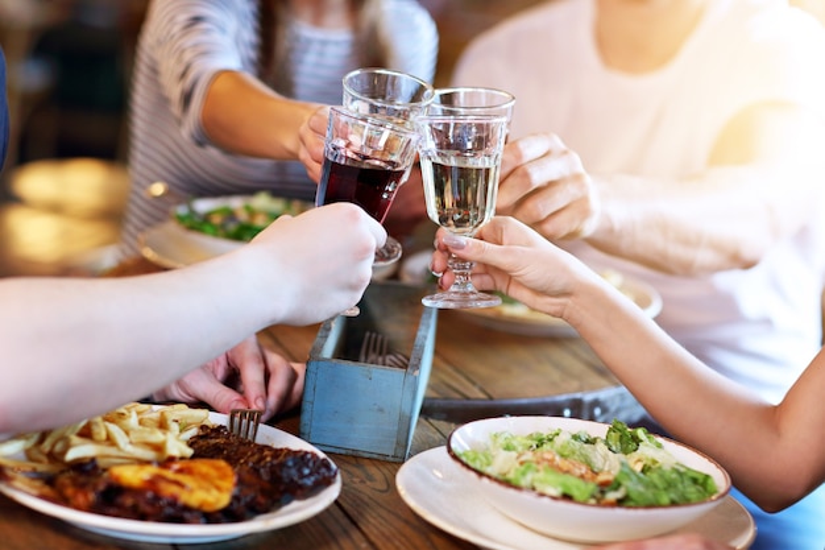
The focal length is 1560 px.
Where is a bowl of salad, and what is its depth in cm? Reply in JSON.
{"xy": [587, 478], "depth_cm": 107.2}
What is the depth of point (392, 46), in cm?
208.5
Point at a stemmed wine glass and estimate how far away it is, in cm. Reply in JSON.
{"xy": [461, 176], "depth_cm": 122.2}
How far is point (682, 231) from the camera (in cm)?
173.7
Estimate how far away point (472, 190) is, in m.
1.233
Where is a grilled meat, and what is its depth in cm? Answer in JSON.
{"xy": [210, 445], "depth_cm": 110.0}
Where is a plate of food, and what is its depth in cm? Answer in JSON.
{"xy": [551, 325], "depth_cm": 160.4}
